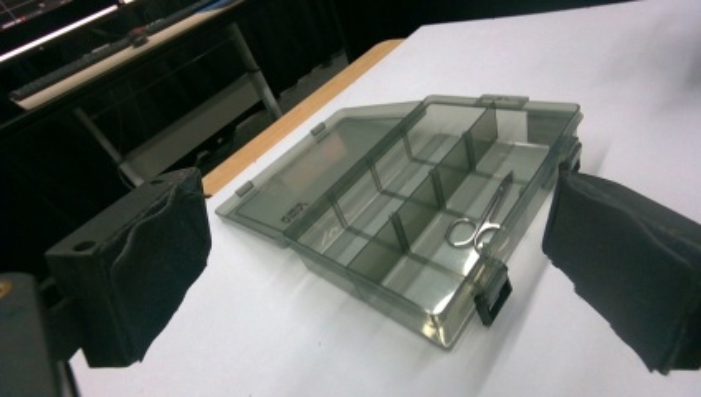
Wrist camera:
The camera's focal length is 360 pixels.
depth of the spot at pixel [447, 366] Somewhere near 7.6 inches.
depth of the spot at pixel [30, 66] Somewhere near 49.1 inches.
depth of the spot at pixel [632, 250] Somewhere near 2.6 inches.
depth of the spot at pixel [91, 25] Somewhere near 51.3 inches.
depth of the spot at pixel [306, 101] Somewhere near 23.1 inches.
depth of the spot at pixel [597, 101] Somewhere near 12.6 inches.
